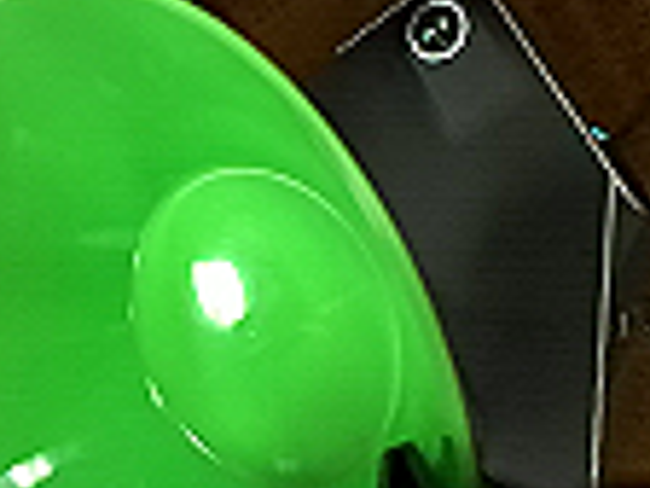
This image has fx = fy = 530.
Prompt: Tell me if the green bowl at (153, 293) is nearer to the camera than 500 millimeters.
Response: Yes.

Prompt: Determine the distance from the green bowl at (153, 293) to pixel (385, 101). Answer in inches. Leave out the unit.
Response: 14.2

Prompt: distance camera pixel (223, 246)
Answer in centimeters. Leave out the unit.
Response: 17.5

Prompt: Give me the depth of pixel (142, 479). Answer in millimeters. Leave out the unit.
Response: 174

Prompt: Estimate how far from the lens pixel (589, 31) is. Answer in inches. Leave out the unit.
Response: 25.9

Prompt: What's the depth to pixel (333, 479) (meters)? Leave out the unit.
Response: 0.160

